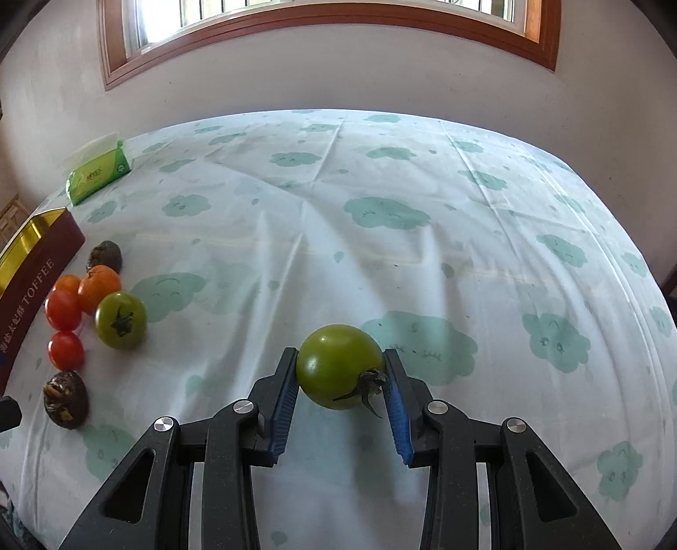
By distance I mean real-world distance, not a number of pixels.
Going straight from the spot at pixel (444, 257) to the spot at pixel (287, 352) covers 0.13 m.
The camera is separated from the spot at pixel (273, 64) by 0.58 m.
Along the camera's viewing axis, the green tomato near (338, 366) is 0.10 m out.
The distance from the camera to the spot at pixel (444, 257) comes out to 0.19 m.
